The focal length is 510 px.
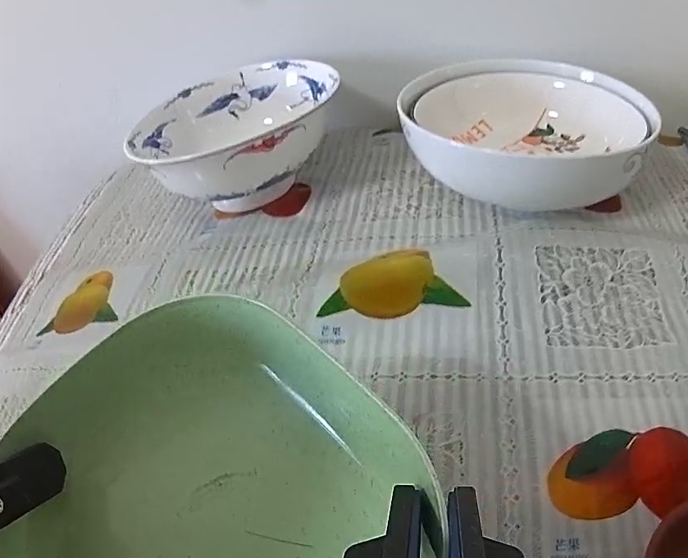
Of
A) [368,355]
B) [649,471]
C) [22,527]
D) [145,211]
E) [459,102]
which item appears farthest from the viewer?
[145,211]

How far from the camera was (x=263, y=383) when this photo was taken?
0.160 metres

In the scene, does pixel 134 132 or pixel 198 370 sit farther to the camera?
pixel 134 132

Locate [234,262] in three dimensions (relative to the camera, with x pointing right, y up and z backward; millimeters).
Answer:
(-79, 13, -362)

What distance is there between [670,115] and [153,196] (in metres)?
0.521

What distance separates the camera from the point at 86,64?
1.570ft

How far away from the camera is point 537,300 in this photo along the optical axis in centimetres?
28.2

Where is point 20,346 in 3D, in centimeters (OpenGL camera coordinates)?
(-26.9, -4.0, -35.3)

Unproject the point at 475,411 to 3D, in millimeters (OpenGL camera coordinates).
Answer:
(64, -65, -236)

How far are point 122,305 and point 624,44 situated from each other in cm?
48.9

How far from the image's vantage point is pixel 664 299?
0.873 ft

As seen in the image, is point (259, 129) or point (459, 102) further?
point (259, 129)

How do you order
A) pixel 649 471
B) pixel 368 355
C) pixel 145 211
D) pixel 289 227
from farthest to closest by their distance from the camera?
pixel 145 211 → pixel 289 227 → pixel 368 355 → pixel 649 471

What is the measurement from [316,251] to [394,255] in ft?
0.188

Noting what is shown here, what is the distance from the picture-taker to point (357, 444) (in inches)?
5.52

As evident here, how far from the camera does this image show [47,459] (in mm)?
145

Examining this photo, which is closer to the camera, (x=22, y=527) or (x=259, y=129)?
(x=22, y=527)

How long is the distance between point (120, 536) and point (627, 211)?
1.218 feet

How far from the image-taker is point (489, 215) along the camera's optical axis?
35.2cm

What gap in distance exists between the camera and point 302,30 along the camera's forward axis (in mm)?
445

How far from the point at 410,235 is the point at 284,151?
109 millimetres

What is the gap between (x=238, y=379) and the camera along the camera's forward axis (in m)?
0.162

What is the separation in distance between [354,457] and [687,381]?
0.197 m
